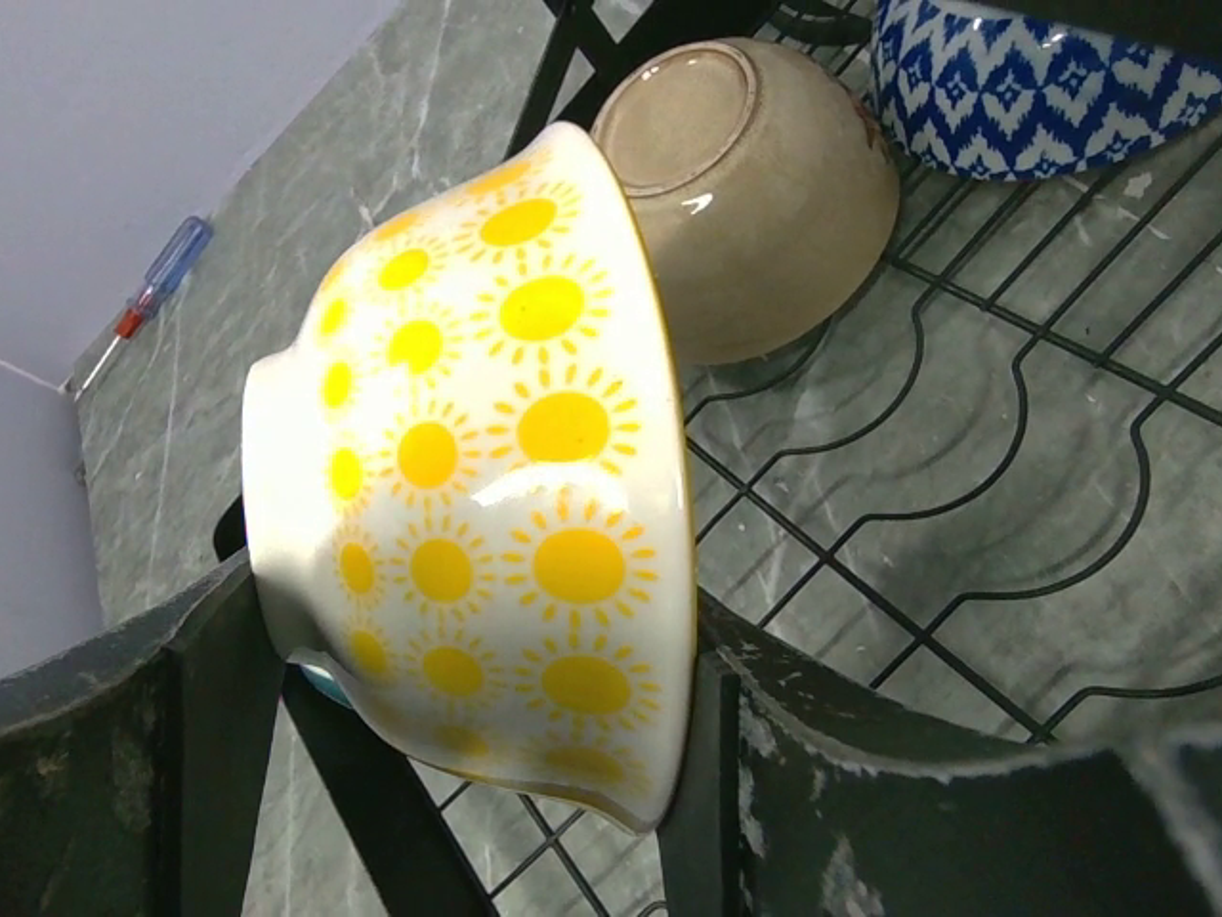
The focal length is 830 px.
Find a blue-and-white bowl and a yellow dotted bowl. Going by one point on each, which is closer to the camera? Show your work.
Blue-and-white bowl: at (1014, 100), depth ~ 23.8 cm
Yellow dotted bowl: at (463, 447), depth ~ 9.9 cm
Depths: 9.9 < 23.8
Closer: yellow dotted bowl
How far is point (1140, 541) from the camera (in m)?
0.23
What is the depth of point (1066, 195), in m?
0.27
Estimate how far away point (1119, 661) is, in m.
0.22
